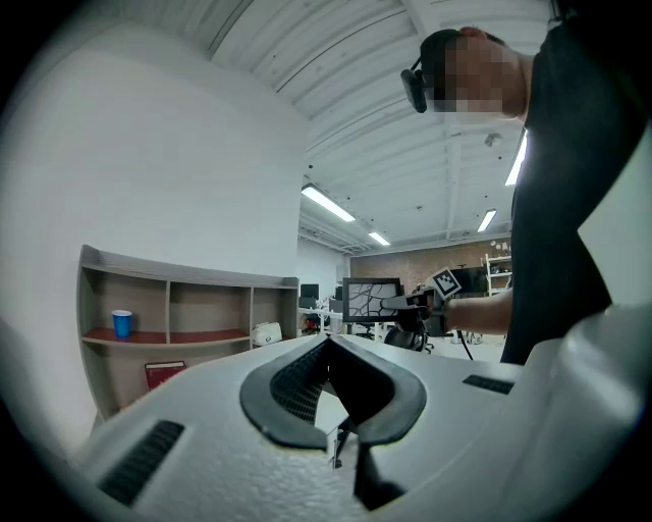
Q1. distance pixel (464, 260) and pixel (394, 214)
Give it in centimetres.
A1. 280.9 centimetres

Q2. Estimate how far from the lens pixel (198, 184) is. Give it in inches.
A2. 21.4 inches

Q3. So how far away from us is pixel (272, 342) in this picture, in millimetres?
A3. 640 millimetres

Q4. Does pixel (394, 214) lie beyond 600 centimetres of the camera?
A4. no

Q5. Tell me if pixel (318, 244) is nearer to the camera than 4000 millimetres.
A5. no

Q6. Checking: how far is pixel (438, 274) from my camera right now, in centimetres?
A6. 31.8 centimetres

